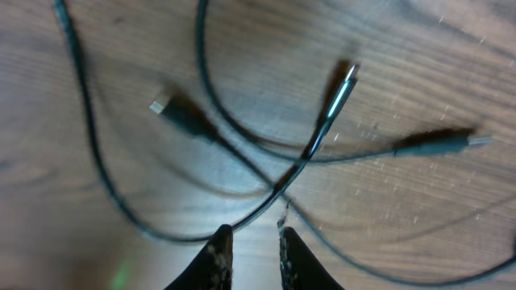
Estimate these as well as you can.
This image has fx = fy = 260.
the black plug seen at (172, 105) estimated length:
4.1 centimetres.
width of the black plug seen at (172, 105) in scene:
1.6 centimetres.
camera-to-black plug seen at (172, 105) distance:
14.2 centimetres.
